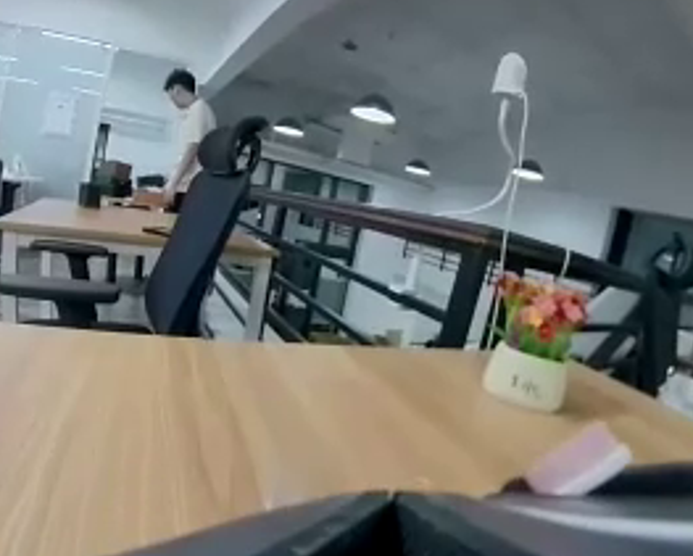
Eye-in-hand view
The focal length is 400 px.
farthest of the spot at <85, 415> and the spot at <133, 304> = the spot at <133, 304>
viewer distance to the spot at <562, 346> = 0.517 metres
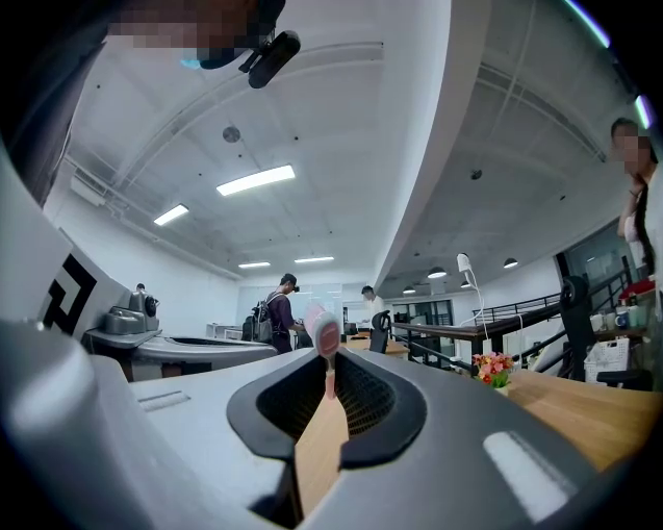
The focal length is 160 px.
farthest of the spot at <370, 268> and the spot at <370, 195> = the spot at <370, 268>
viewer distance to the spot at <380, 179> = 2.741 metres
